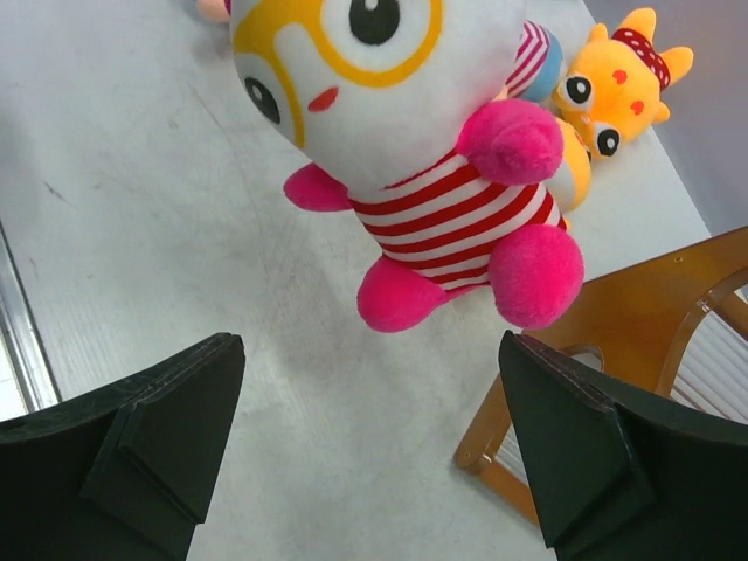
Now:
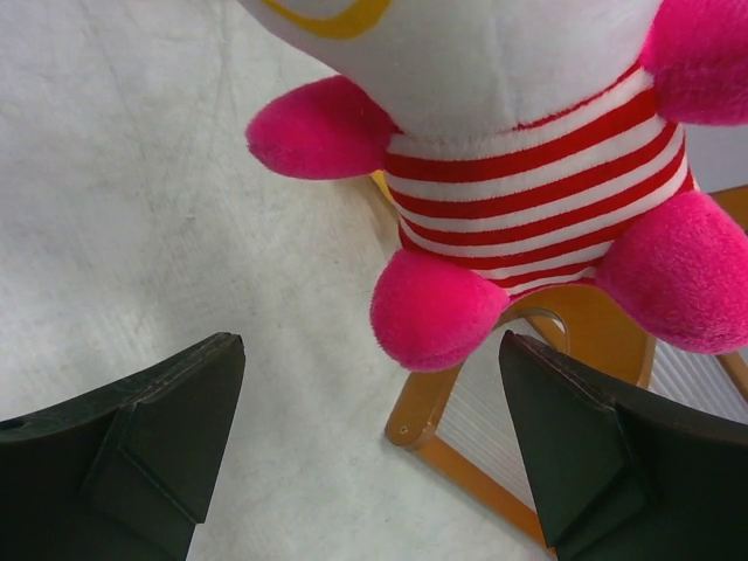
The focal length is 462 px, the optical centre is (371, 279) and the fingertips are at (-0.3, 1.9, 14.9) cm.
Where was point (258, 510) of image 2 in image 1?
[337, 509]
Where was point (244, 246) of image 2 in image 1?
[332, 296]
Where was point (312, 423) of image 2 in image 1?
[386, 442]
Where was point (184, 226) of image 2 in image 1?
[287, 281]
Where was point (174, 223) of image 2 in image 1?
[281, 280]
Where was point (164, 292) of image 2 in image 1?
[272, 329]
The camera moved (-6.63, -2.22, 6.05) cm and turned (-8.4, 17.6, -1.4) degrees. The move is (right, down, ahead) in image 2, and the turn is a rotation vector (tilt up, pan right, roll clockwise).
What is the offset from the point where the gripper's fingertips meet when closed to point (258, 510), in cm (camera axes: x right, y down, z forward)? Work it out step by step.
Match in image 1: (337, 509)
Lens distortion: small
With the camera's turn undone = (337, 509) rotated by (8.4, -17.6, 1.4) degrees = (188, 440)
Parallax in x = 188 - 258 = -70 px
Pixels from centre = 188 - 371 = -183 px
Depth = (focal length * move right - pixels from centre * move ahead) / parallax = (462 * (-6.63) - (-183) * 6.05) / (-70) = (-3063.06 - (-1107.15)) / (-70) = -1955.91 / (-70) = 27.9 cm
Right of the camera ≈ -6.9 cm
Down from the camera ≈ 14.1 cm
From the fingertips = (right, down, depth) - fingertips = (-6.9, 14.1, 27.9) - (-0.3, 1.9, 14.9) = (-6.6, 12.2, 13.0) cm
Between the fingers? no
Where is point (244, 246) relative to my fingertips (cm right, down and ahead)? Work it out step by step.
Match in image 1: (332, 296)
Lens distortion: small
With the camera's turn undone = (332, 296) rotated by (8.4, -17.6, 1.4) degrees = (180, 223)
Parallax in x = 180 - 244 = -64 px
Pixels from centre = 180 - 371 = -191 px
Depth = (focal length * move right - pixels from centre * move ahead) / parallax = (462 * (-6.63) - (-191) * 6.05) / (-64) = (-3063.06 - (-1155.55)) / (-64) = -1907.51 / (-64) = 29.8 cm
Right of the camera = (x - centre x) * depth / focal length = (244 - 371) * 29.8 / 462 = -8.2 cm
Down from the camera = (y - centre y) * depth / focal length = (246 - 279) * 29.8 / 462 = -2.1 cm
From the fingertips = (right, down, depth) - fingertips = (-8.2, -2.1, 29.8) - (-0.3, 1.9, 14.9) = (-7.9, -4.0, 14.9) cm
Between the fingers? no
